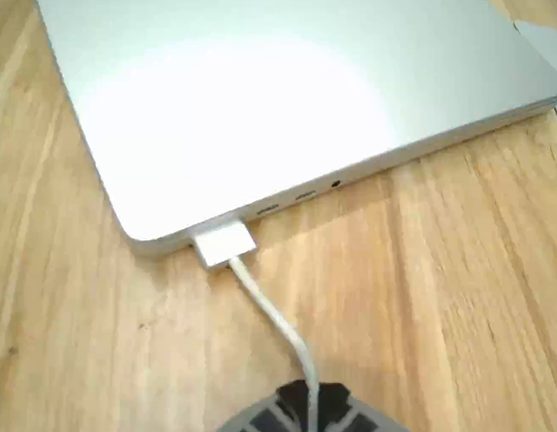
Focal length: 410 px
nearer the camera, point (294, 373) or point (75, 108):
Point (294, 373)
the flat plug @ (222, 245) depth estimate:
5.3 inches
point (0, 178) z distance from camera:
5.9 inches
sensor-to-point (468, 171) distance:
7.1 inches
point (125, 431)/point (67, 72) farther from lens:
Point (67, 72)
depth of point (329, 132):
6.2 inches
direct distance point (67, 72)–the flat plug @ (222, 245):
3.6 inches
